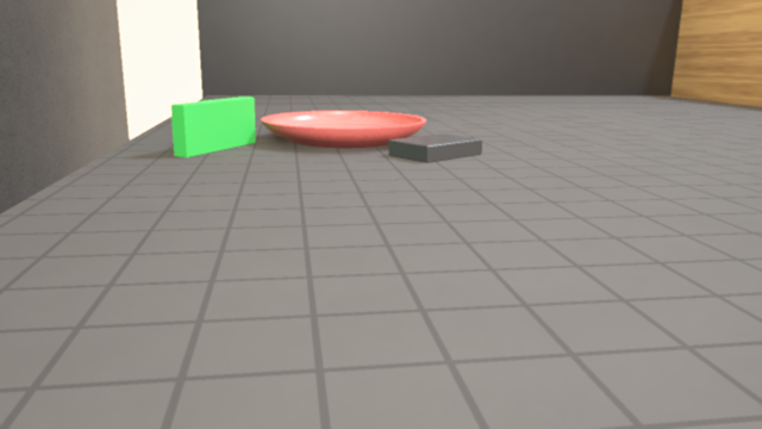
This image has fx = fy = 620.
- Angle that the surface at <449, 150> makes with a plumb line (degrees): 1
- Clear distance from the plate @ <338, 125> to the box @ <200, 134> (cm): 0.8
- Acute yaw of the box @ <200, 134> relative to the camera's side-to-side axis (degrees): 67
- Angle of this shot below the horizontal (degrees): 15
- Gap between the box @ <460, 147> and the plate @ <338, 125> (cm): 2.1
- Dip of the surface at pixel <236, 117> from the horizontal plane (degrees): 90
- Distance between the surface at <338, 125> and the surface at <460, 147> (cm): 23.2
